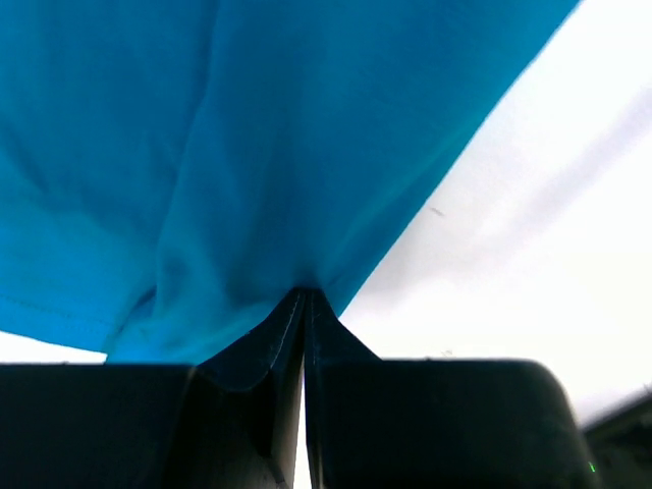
Under 32 cm from the camera, the spot at pixel column 122, row 268? Return a boolean.
true
The spot at pixel column 164, row 268 and the spot at pixel column 89, row 57: which of them is farther from the lens? Use a full sentence.
As for the spot at pixel column 164, row 268 and the spot at pixel column 89, row 57, the farther away is the spot at pixel column 164, row 268.
Does the gap between the lens and the spot at pixel column 540, row 278 exceed 7 cm? Return a boolean.
true
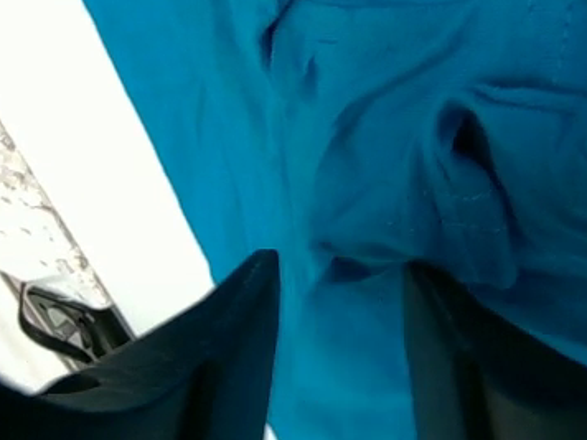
Under 40 cm from the camera, the spot at pixel column 371, row 325? Return a boolean.
true
The spot at pixel column 94, row 257 and the spot at pixel column 261, row 187: which of them is farther from the lens? Use a full sentence.
As for the spot at pixel column 94, row 257 and the spot at pixel column 261, row 187, the farther away is the spot at pixel column 94, row 257.
Does the gap between the lens and the spot at pixel column 352, row 177 exceed 7.9 cm? Return a boolean.
true
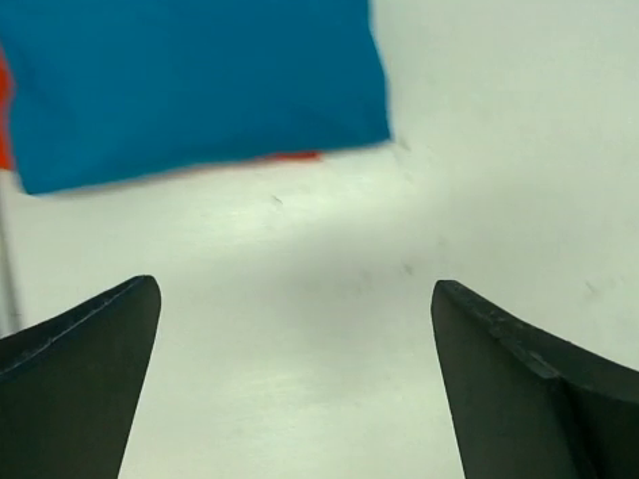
Under 89 cm from the camera, the spot at pixel column 133, row 196? Return a boolean.
true
The spot at pixel column 389, row 263 and the spot at pixel column 475, row 453: which of them is farther from the lens? Use a full sentence.
As for the spot at pixel column 389, row 263 and the spot at pixel column 475, row 453, the farther away is the spot at pixel column 389, row 263.
Does the gap between the lens and the spot at pixel column 141, row 148 exceed 70 cm? Return a boolean.
false
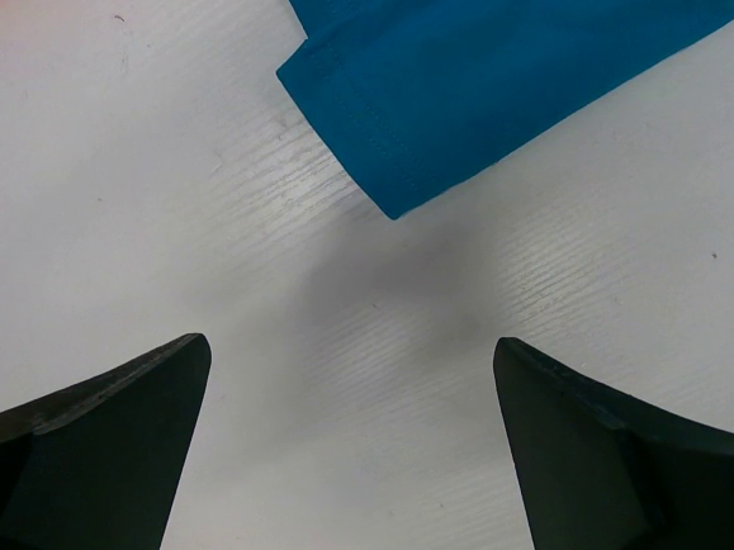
Under 10 cm from the camera, the spot at pixel column 596, row 194? Return a boolean.
false
Does the gap between the lens and the spot at pixel column 197, row 238 exceed 9.7 cm? Return a boolean.
true
